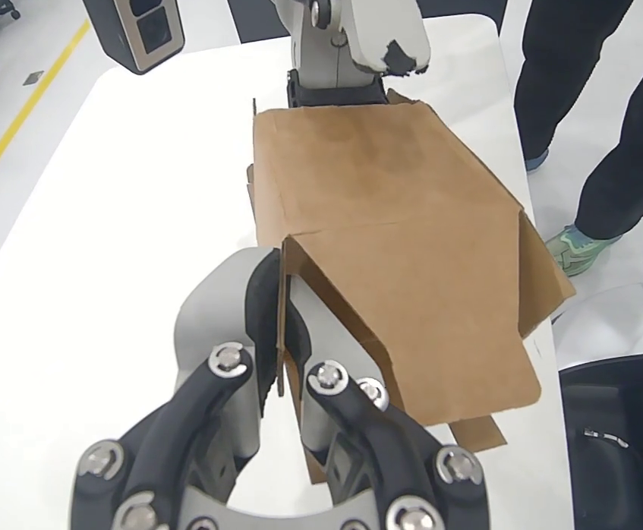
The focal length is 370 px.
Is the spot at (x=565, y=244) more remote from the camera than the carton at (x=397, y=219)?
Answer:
yep
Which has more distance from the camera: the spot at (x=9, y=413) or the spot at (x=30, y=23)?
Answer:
the spot at (x=30, y=23)
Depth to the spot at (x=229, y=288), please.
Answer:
0.103 meters
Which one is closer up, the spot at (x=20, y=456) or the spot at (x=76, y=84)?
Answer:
the spot at (x=20, y=456)
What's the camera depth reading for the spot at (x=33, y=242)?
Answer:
0.408 meters
